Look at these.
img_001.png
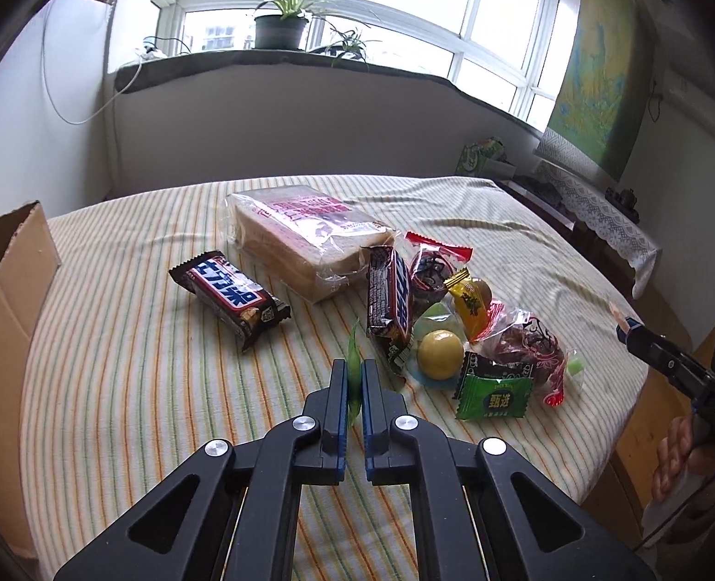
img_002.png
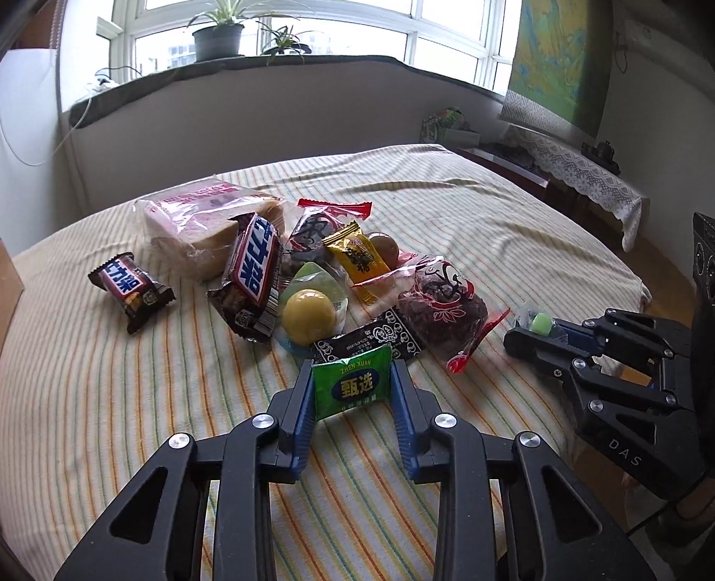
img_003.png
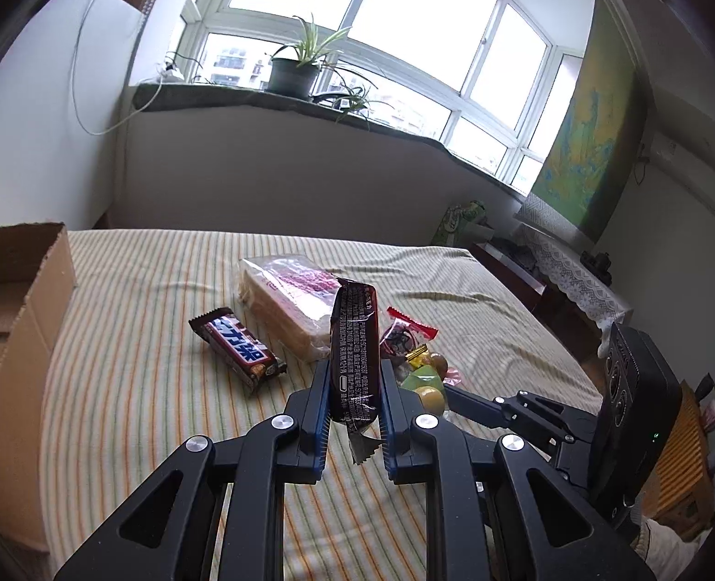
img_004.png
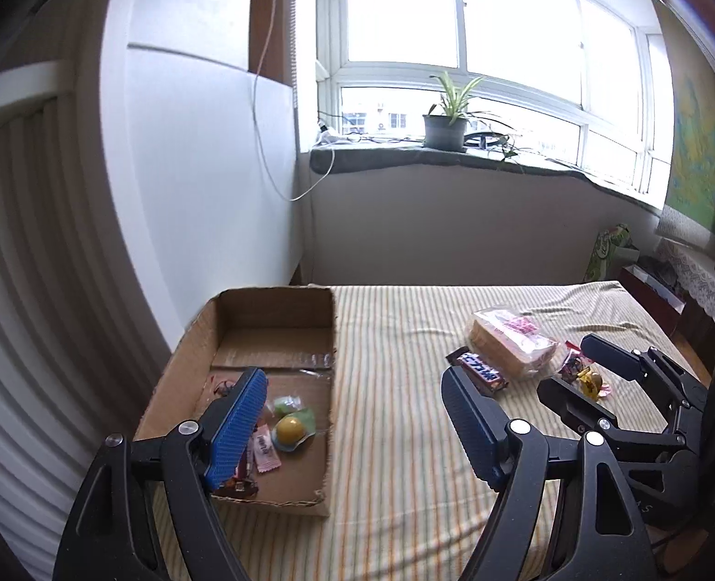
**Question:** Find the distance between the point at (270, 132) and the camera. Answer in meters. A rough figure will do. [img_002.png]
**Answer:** 0.63

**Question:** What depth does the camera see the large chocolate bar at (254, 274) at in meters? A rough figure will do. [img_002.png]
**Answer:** 0.13

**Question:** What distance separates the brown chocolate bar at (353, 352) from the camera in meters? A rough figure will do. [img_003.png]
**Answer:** 0.10

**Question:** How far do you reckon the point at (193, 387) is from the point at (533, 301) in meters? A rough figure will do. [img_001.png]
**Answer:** 0.27

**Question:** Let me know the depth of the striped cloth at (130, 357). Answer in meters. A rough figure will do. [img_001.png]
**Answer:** 0.12

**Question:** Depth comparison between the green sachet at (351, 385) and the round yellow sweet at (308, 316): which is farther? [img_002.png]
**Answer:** round yellow sweet

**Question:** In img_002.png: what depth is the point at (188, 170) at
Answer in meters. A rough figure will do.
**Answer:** 0.58

